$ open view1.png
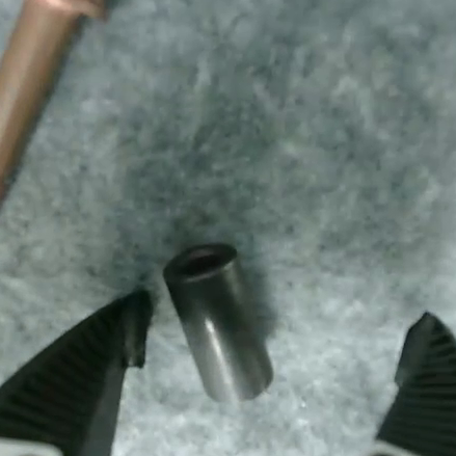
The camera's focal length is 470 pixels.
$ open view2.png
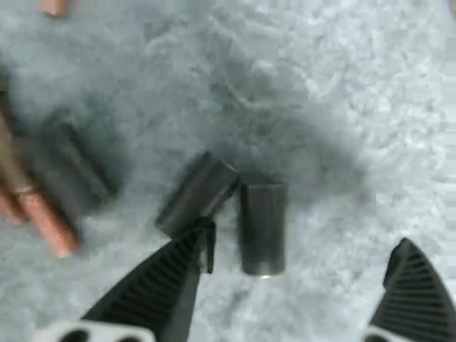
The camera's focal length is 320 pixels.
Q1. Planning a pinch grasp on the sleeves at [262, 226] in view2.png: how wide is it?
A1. 18 mm

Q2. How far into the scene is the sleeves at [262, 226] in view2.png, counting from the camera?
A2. 117 mm

